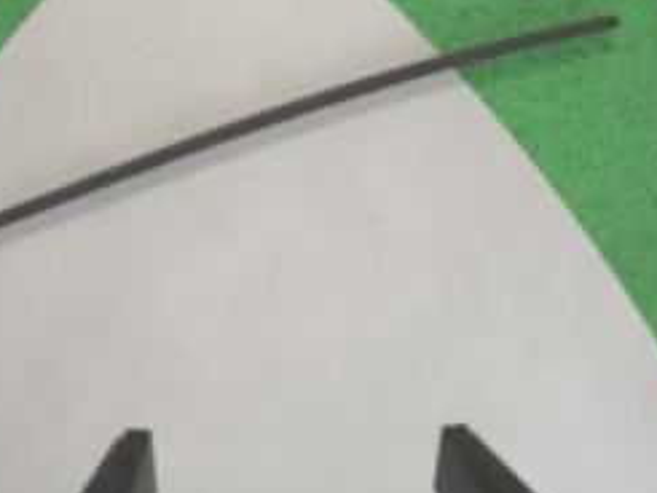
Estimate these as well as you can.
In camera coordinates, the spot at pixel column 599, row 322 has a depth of 194mm.
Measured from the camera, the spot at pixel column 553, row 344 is 192mm away.
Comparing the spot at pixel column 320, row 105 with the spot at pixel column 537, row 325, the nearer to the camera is the spot at pixel column 320, row 105.
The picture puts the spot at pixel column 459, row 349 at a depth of 187mm.
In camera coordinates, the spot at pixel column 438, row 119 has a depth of 171mm.
